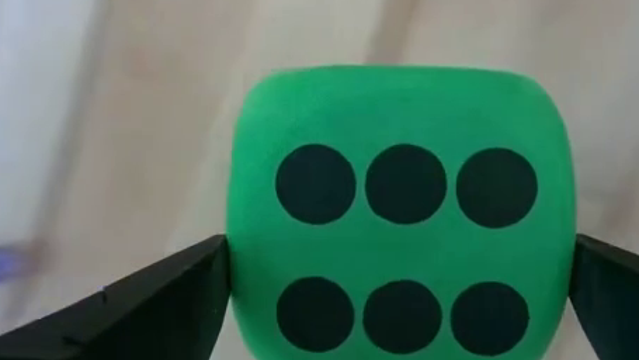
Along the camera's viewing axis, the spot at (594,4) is 16.1cm out.
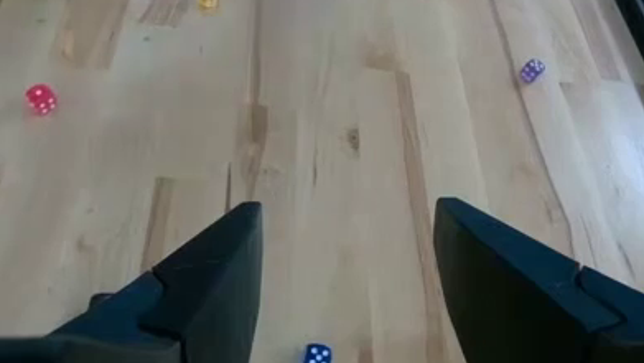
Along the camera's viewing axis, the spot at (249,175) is 34.2cm out.
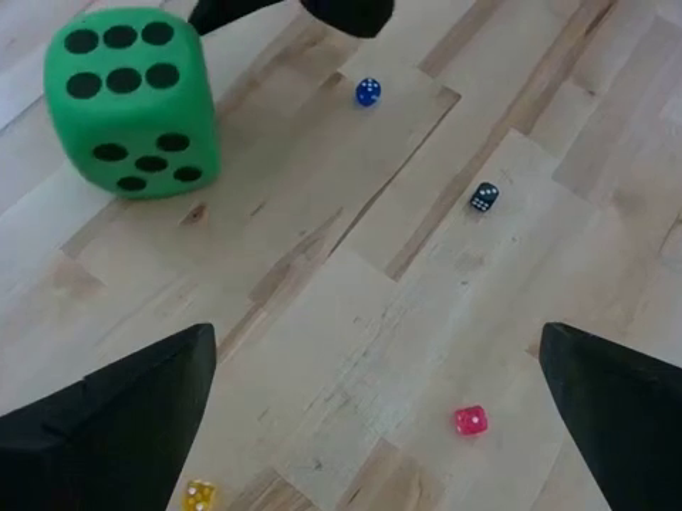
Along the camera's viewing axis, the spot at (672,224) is 32.3cm out.
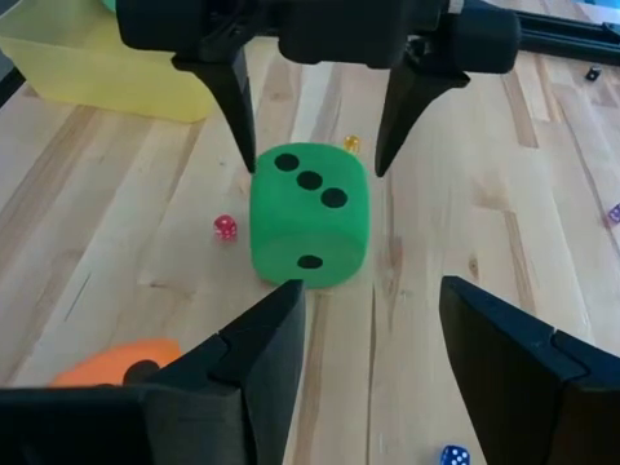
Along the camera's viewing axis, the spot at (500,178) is 40.3cm out.
